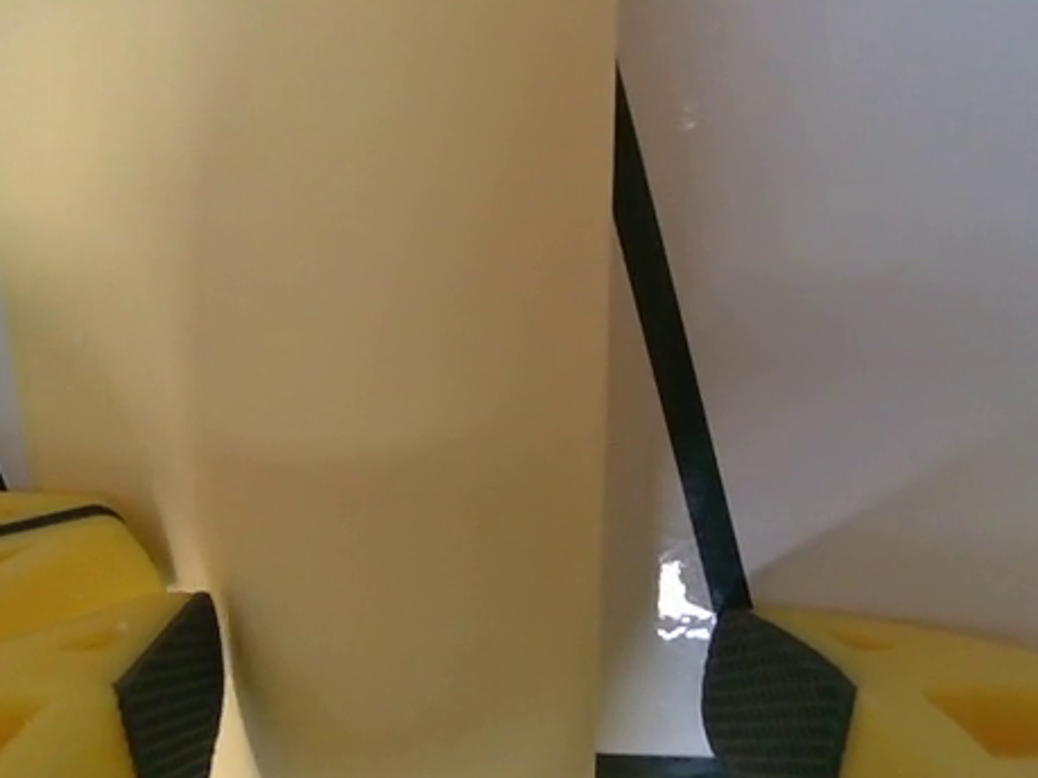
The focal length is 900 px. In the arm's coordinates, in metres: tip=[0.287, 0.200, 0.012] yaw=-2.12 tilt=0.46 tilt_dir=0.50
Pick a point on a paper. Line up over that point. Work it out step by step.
Paper: at (286, 1)
Where the gripper would land: (497, 612)
Offset right in the picture: about -0.022 m
Offset up in the picture: about 0.064 m
Picture right, in the arm's axes = (cos(yaw), sin(yaw)) = (cos(-2.12), sin(-2.12)) = (-0.522, -0.853)
Picture up, in the arm's axes = (-sin(yaw), cos(yaw)) = (0.853, -0.522)
Move = offset right * picture right + offset up * picture up = -0.022 * (-0.522, -0.853) + 0.064 * (0.853, -0.522) = (0.066, -0.015) m
New position = tip + move = (0.287, 0.200) + (0.066, -0.015) = (0.353, 0.185) m
Distance to move = sqrt(0.066^2 + (-0.015)^2) = 0.068 m
Lined up before the move (within 0.02 m)? 0.068 >= 0.02, so no
